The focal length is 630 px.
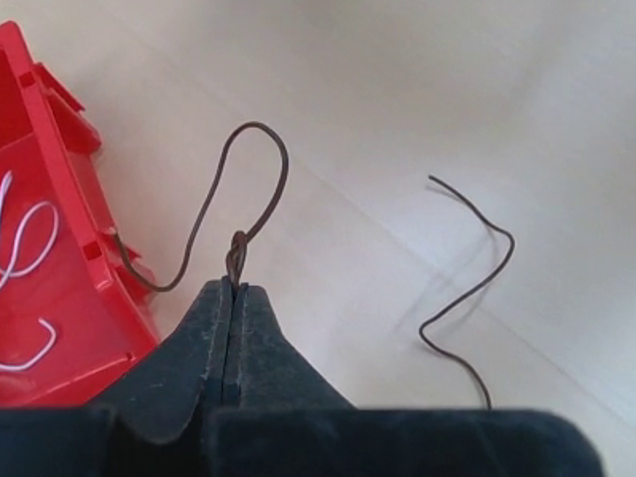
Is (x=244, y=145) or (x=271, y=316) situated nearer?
(x=271, y=316)

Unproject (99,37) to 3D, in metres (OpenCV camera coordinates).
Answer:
(-0.132, -0.121, 0.363)

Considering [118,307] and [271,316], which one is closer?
[271,316]

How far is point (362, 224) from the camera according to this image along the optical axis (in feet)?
1.059

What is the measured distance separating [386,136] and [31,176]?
19.7cm

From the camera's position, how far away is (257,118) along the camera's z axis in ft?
1.122

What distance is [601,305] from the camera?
1.000 ft

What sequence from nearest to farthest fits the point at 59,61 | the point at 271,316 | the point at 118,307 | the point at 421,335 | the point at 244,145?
1. the point at 271,316
2. the point at 118,307
3. the point at 421,335
4. the point at 244,145
5. the point at 59,61

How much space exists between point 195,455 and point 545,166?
0.306m

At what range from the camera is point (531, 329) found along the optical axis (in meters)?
0.304

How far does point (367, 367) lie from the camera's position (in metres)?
0.304

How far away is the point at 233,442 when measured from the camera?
0.034 meters

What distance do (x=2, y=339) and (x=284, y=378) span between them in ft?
0.916

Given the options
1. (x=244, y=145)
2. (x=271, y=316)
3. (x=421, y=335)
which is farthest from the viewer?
(x=244, y=145)

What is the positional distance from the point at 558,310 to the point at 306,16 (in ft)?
0.678

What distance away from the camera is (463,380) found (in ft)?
0.985

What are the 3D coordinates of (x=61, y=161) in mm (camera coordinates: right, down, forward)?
(-111, -33, 260)

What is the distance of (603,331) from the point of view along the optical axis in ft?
0.990

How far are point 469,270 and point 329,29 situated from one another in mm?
155

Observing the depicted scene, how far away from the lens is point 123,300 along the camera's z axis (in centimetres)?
25.1

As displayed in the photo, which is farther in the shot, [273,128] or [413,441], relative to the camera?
[273,128]

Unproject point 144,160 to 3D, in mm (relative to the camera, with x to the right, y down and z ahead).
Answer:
(-97, -44, 341)

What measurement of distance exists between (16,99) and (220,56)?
0.114 meters
